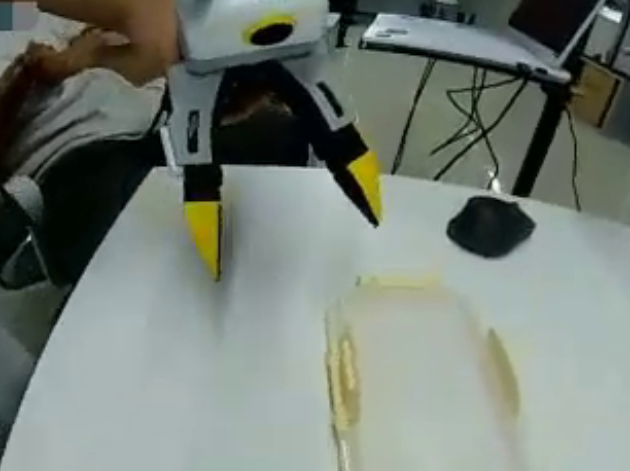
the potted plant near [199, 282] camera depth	potted plant not visible
camera depth of the container near [418, 418]	23 centimeters
